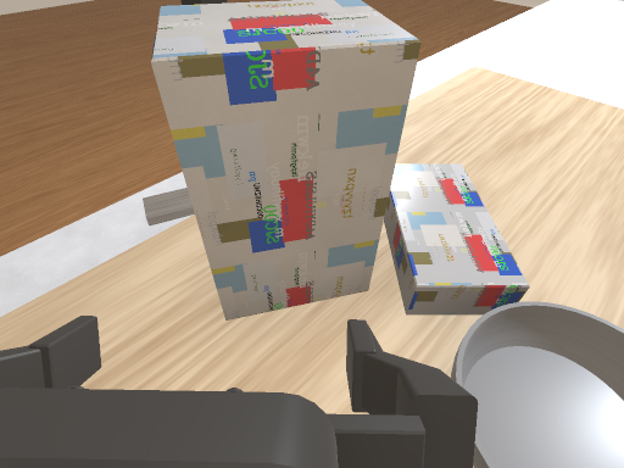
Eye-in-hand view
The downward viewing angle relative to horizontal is 45 deg.
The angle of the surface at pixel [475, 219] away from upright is 90 deg.
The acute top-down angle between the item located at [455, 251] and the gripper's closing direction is 88 deg.
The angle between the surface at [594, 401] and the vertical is 90 deg.
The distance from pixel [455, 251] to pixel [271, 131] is 14.8 centimeters.
